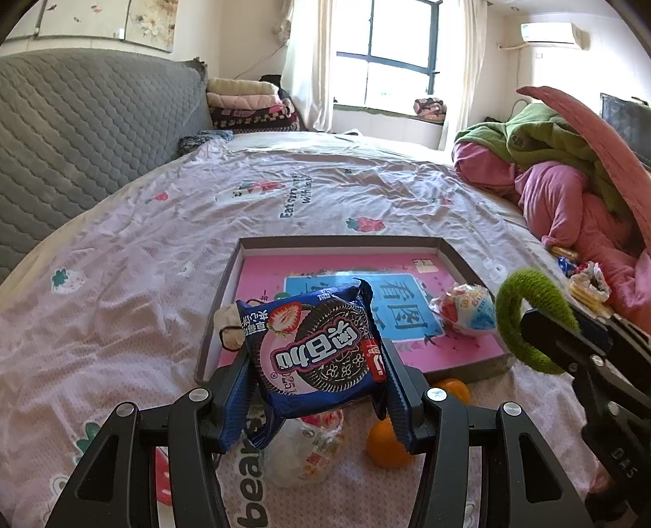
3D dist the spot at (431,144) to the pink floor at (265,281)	3060 mm
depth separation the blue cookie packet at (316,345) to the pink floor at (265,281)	218 mm
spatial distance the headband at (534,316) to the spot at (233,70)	2915 mm
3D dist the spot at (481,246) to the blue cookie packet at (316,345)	459 mm
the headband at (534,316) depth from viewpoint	98 mm
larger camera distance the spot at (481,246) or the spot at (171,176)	the spot at (171,176)
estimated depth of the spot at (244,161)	780 mm
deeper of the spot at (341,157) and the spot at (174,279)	the spot at (341,157)
